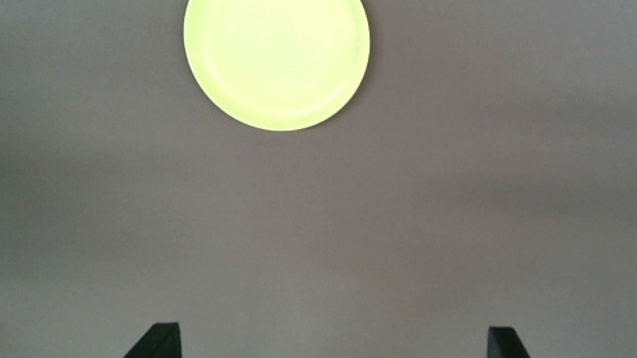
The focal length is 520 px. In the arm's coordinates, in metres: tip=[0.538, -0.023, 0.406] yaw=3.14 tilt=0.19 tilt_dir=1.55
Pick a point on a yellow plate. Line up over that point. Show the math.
Yellow plate: pixel (278, 35)
Spot straight below the gripper: (360, 91)
Error right in the image ≈ -0.082 m
Error up in the image ≈ 0.060 m
Image right, in the arm's axes = (cos(yaw), sin(yaw)) = (cos(3.14), sin(3.14)) = (-1.000, 0.002)
Image up, in the arm's axes = (-sin(yaw), cos(yaw)) = (-0.002, -1.000)
Move = error right * image right + error up * image up = -0.082 * (-1.000, 0.002) + 0.060 * (-0.002, -1.000) = (0.082, -0.060) m
Target = tip + move = (0.538, -0.023) + (0.082, -0.060) = (0.620, -0.083) m
Distance to move = sqrt(0.082^2 + (-0.060)^2) = 0.102 m
Lined up already (within 0.02 m)? 0.102 >= 0.02, so no
